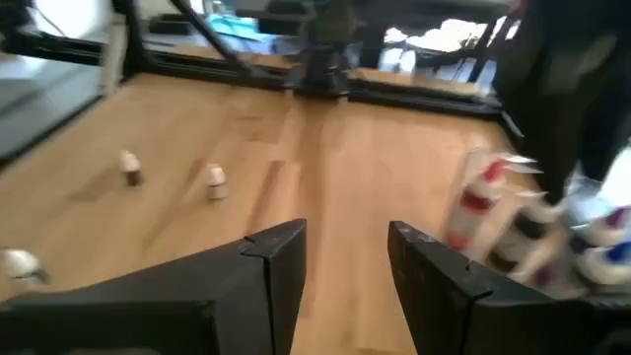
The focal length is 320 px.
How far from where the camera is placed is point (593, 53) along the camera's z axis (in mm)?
171

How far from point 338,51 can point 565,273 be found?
495 mm

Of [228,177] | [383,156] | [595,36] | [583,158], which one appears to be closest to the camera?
[595,36]

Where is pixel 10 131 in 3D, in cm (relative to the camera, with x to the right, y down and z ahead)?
(-44.6, -6.7, 45.1)

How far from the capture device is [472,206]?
0.340m

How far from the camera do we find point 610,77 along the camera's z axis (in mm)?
186

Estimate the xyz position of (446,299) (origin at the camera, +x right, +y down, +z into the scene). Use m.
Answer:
(0.026, 0.026, 0.067)

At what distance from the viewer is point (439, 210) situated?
0.426 metres

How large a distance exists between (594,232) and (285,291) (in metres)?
0.334

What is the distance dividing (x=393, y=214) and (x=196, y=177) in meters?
0.265

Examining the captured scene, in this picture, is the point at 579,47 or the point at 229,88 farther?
the point at 229,88

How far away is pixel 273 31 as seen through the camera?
2.802 ft

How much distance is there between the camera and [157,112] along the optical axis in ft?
1.753

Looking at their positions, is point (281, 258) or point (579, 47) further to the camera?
point (579, 47)

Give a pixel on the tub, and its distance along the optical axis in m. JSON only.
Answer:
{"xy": [533, 227], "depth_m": 0.320}

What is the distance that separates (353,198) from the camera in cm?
42.7

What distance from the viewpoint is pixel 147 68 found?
2.085ft

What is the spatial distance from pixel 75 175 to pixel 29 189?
47 millimetres
